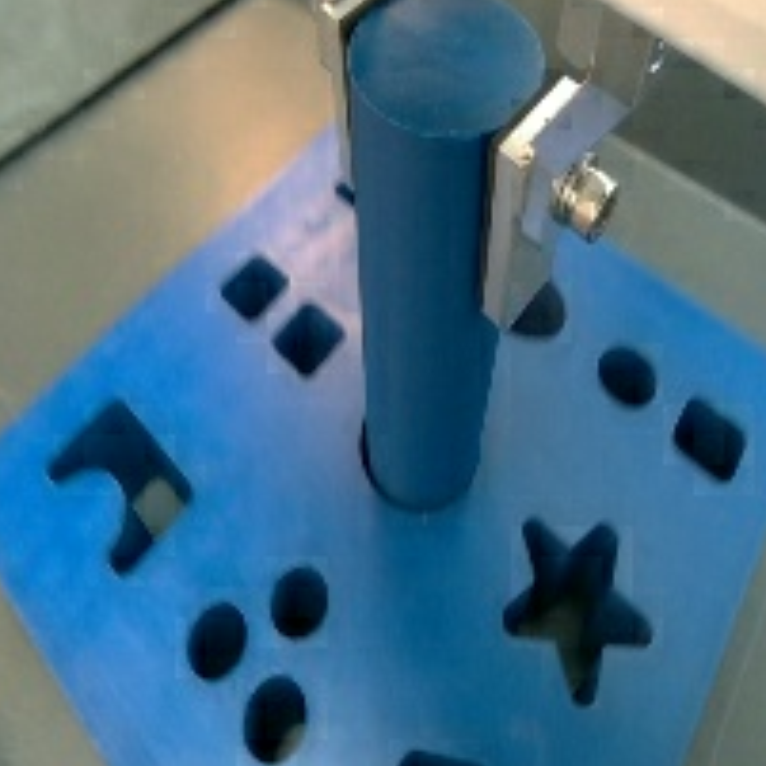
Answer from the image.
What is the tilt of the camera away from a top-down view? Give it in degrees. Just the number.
33
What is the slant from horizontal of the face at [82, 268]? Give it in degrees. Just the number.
0
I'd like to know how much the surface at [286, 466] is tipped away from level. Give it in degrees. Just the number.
0
